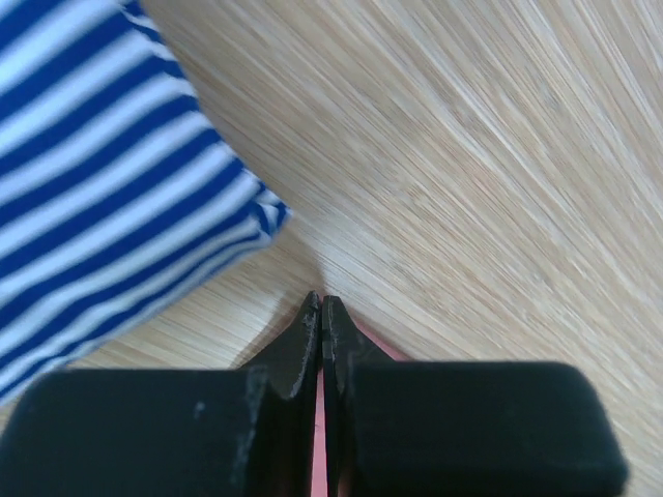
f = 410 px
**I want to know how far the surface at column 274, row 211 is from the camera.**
roughly 0.123 metres

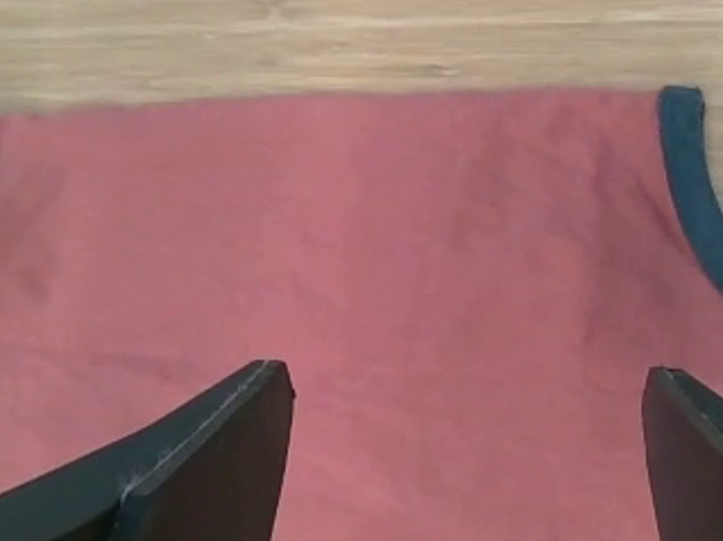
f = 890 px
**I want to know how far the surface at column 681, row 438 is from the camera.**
roughly 0.118 metres

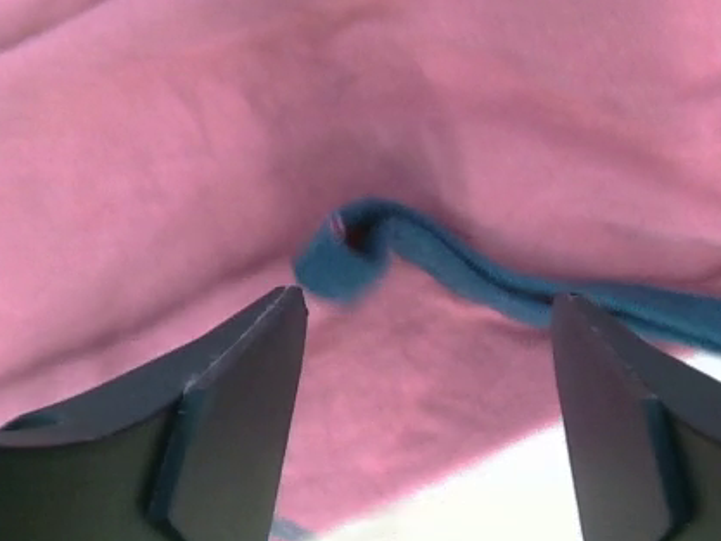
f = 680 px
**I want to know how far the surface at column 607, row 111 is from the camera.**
roughly 0.206 metres

